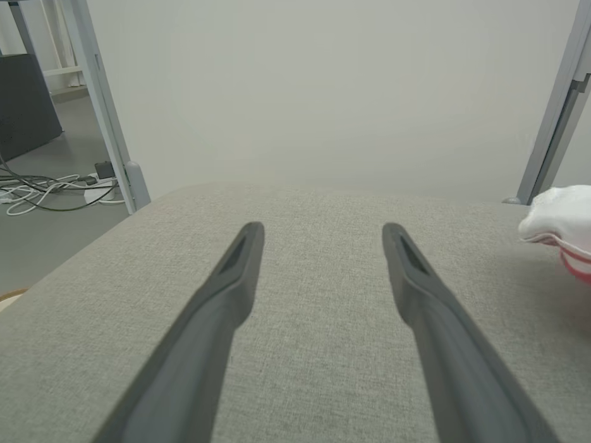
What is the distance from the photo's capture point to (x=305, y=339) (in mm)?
215

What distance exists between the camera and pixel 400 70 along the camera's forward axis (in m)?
0.562

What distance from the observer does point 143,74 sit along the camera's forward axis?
2.399 ft

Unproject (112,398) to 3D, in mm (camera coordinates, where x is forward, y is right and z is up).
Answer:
(195, -110, -106)

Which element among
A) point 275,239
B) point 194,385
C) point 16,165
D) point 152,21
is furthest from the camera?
point 16,165

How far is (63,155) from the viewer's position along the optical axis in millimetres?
1618

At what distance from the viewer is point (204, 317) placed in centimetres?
7.3

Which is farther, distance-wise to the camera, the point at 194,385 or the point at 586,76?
the point at 586,76

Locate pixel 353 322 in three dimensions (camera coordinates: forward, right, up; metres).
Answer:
(0.222, 0.042, -0.074)

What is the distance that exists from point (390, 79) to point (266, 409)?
587 mm

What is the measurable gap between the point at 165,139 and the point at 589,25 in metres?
0.911

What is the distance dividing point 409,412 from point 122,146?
3.071 ft

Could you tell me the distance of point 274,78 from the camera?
64.5 cm

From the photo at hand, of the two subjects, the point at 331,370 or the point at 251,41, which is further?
the point at 251,41

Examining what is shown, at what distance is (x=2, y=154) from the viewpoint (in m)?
1.532

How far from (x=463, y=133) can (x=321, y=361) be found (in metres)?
0.568

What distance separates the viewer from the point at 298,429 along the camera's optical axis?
0.169 m

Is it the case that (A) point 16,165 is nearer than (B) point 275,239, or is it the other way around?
(B) point 275,239

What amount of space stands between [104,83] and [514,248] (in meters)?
0.921

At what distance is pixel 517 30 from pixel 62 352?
0.728 metres

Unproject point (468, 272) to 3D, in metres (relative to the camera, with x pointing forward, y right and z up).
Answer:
(0.254, 0.149, -0.045)

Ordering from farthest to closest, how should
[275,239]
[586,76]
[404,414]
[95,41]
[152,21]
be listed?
[95,41], [152,21], [586,76], [275,239], [404,414]

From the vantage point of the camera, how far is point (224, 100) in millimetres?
705
